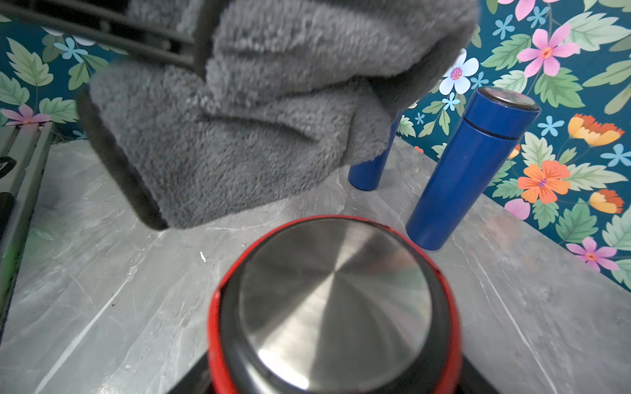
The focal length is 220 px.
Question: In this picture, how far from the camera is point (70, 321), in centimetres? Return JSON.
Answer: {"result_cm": 22.9}

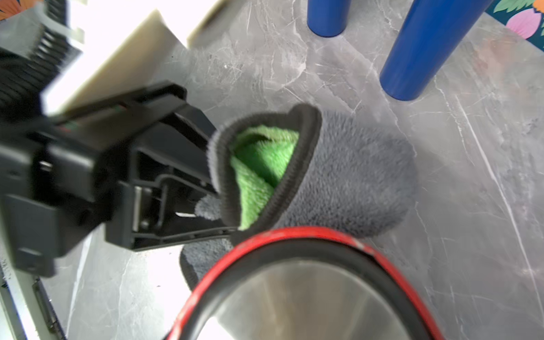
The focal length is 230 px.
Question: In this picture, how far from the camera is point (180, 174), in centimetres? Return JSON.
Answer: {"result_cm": 12.0}

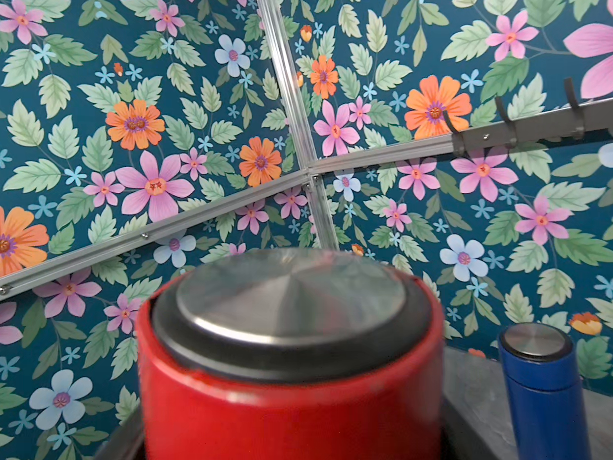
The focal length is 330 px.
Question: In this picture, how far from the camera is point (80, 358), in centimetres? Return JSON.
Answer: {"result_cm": 55.8}

